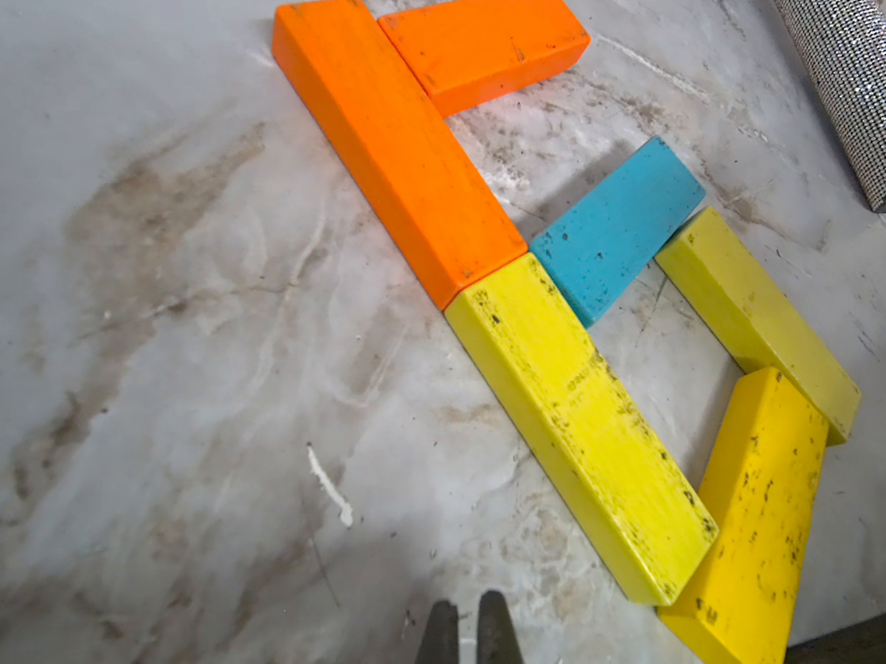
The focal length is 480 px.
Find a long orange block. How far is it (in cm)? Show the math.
Position in the image: (395, 142)
Opposite edges: (302, 2), (483, 278)
Size in pixels = sqrt((483 - 302)^2 + (278 - 2)^2) = 330 px
True size: about 8.9 cm
Depth = focal length * true size / size in pixels = 480 * 8.9 / 330 = 12.9 cm
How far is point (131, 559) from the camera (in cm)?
9.0
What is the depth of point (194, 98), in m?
0.13
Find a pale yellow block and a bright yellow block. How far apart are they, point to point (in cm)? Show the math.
Pale yellow block: at (754, 322), depth: about 17.3 cm
Bright yellow block: at (583, 426), depth: about 12.5 cm
Gap across the image: about 7.9 cm
Depth gap = 17.3 - 12.5 = 4.8 cm
Distance = sqrt(gap across the image^2 + depth gap^2) = sqrt(7.9^2 + 4.8^2) = 9.2 cm
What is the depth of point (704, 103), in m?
0.24
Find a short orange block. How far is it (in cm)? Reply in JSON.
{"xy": [485, 46], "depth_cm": 16.2}
